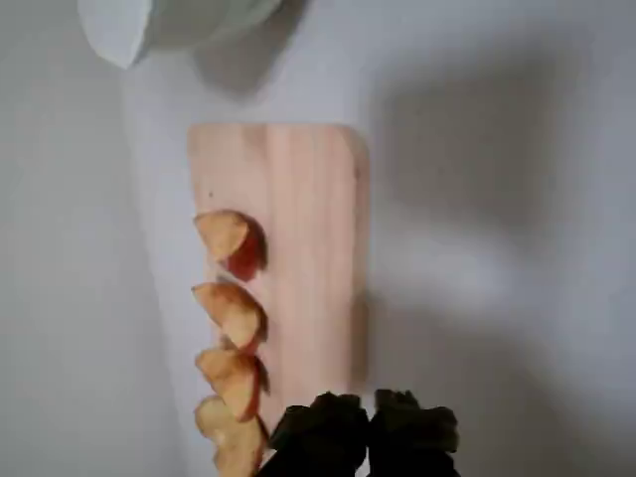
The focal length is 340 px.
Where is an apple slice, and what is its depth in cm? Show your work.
Location: (231, 372)
Endpoints: (216, 349), (257, 407)
Apparent span = √((257 - 216)² + (407 - 349)²) = 71 px
True span ≈ 3.7 cm
Depth = focal length × true span / apparent span = 340 × 3.7 / 71 = 17.7 cm
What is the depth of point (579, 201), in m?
0.067
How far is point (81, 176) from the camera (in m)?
0.275
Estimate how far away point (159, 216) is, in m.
0.264
